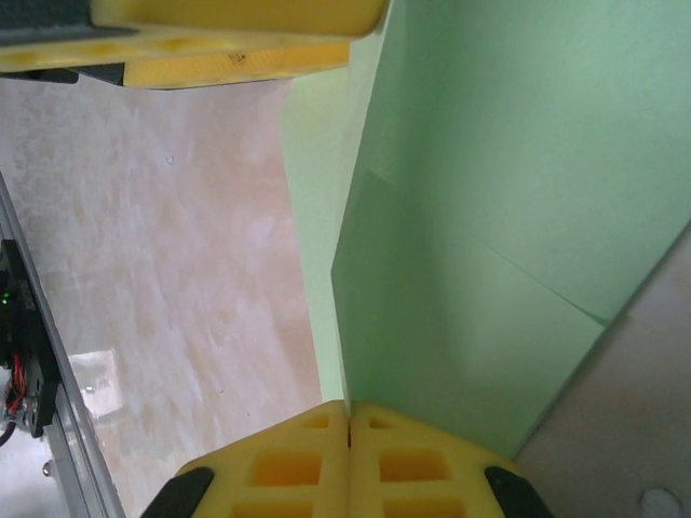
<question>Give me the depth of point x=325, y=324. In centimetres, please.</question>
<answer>Approximately 11.0cm</answer>
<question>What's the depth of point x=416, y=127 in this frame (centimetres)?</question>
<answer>Approximately 8.8cm</answer>
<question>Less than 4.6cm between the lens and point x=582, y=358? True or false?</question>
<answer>False</answer>
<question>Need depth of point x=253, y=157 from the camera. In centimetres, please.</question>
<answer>Approximately 13.1cm</answer>
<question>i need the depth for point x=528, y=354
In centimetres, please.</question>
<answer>Approximately 7.4cm</answer>
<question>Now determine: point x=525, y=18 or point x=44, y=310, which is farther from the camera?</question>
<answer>Point x=44, y=310</answer>
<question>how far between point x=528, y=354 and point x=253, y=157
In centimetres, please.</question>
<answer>Approximately 9.7cm</answer>
